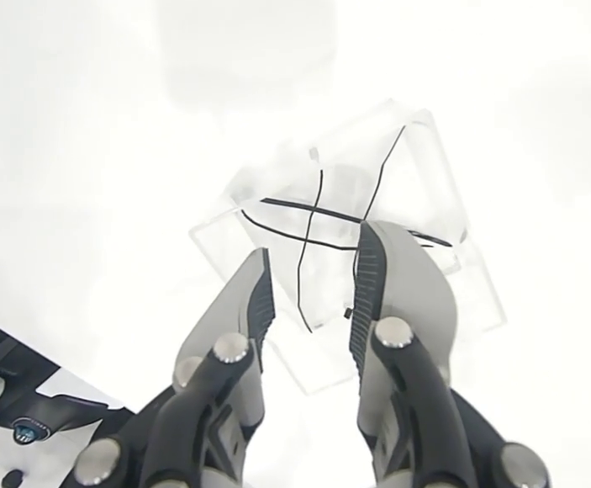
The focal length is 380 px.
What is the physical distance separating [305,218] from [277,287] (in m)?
0.04

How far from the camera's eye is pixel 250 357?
0.282 ft

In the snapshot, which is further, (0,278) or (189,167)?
(0,278)

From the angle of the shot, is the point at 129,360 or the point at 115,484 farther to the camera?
the point at 129,360

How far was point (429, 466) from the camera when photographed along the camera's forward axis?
0.200 ft

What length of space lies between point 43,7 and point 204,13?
0.205 ft

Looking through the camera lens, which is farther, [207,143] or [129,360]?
[129,360]

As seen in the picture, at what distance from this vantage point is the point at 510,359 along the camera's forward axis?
20.7 cm

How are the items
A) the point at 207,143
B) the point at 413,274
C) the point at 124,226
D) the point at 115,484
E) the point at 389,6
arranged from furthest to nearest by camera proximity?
the point at 124,226, the point at 207,143, the point at 389,6, the point at 413,274, the point at 115,484

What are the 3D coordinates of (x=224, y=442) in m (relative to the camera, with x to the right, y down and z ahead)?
(-0.014, 0.040, 0.075)

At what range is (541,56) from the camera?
5.57 inches

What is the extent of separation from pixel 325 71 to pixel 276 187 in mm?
54

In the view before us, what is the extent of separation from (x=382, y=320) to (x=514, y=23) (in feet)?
0.42

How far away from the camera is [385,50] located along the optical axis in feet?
0.48

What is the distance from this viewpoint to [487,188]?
16.6cm

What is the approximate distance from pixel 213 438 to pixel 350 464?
0.22 m

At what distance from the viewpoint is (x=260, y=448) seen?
0.826ft

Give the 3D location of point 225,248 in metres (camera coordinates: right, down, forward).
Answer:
(-0.034, 0.003, 0.189)

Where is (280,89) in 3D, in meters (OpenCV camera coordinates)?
(-0.006, -0.063, 0.155)

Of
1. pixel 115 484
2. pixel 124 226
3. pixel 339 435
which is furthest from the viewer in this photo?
pixel 339 435

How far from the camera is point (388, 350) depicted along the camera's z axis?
0.08 metres

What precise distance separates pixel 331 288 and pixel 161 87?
4.77 inches

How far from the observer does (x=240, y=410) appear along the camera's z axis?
8.1 cm
